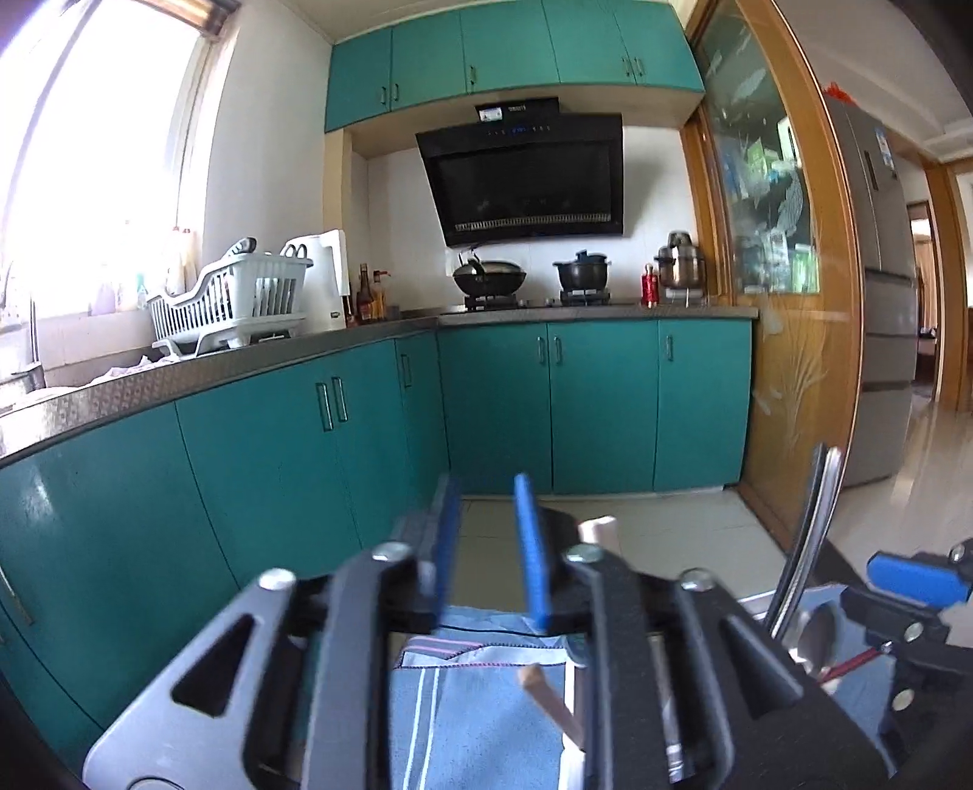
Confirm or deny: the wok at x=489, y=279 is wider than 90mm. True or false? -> True.
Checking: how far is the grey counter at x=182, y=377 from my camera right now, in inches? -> Roughly 14.4in from the viewpoint.
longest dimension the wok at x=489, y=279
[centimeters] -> I'd say 29.2cm.
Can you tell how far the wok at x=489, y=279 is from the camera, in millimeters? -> Close to 1489mm.
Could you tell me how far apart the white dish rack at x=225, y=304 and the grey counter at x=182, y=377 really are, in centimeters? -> Just about 27.1cm.
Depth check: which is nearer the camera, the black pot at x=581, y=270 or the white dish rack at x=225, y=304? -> The white dish rack, I think.
